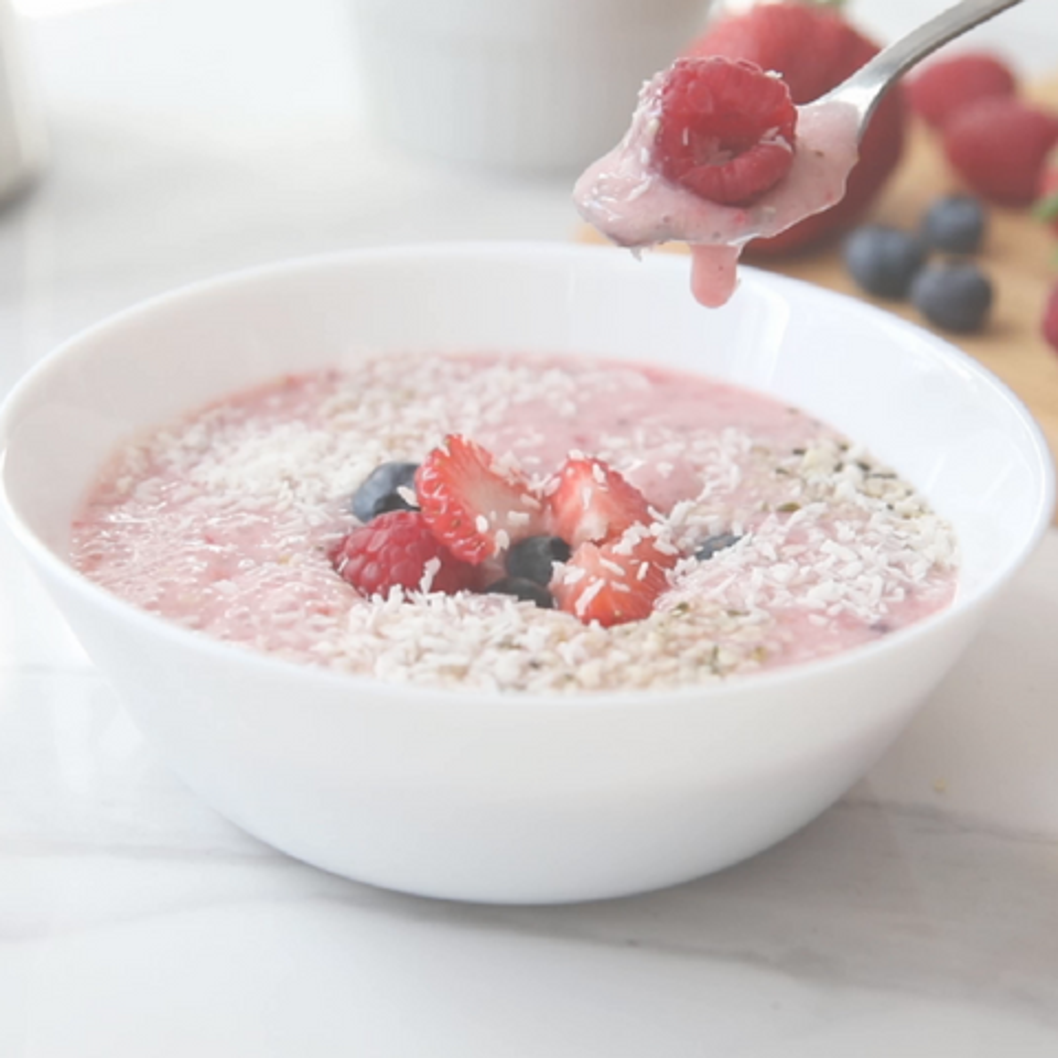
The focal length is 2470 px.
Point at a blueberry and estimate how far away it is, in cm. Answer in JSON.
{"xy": [884, 258], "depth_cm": 49.0}
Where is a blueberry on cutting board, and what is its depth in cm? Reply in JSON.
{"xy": [953, 296], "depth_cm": 47.4}
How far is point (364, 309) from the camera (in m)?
0.411
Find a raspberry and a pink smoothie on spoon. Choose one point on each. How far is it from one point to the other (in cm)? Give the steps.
Raspberry: pixel (724, 128), depth: about 34.5 cm
Pink smoothie on spoon: pixel (719, 166), depth: about 34.6 cm
Gap across the image: about 0.5 cm
Depth gap = 34.6 - 34.5 = 0.1 cm
Total distance = sqrt(gap across the image^2 + depth gap^2) = sqrt(0.5^2 + 0.1^2) = 0.5 cm
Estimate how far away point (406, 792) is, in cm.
29.3
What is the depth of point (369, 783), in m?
0.293
